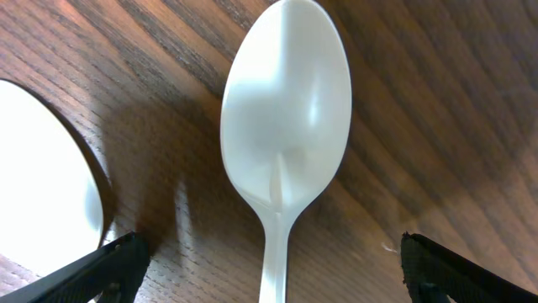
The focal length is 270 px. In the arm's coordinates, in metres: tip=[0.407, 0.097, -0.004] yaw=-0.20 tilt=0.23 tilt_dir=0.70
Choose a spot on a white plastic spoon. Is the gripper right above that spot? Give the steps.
White plastic spoon: at (287, 116)
Spot straight below the gripper: (267, 243)
Error right in the image ≈ 0.006 m
Error up in the image ≈ 0.047 m
Image right, in the arm's axes = (cos(yaw), sin(yaw)) = (cos(-0.20), sin(-0.20)) = (0.980, -0.199)
Image up, in the arm's axes = (-sin(yaw), cos(yaw)) = (0.199, 0.980)
Move = error right × image right + error up × image up = 0.006 × (0.980, -0.199) + 0.047 × (0.199, 0.980) = (0.015, 0.045) m
New position = tip + move = (0.407, 0.097) + (0.015, 0.045) = (0.422, 0.142) m
Length of the move = √(0.015² + 0.045²) = 0.047 m
Lined up (within 0.02 m)? 0.047 ≥ 0.02, so no
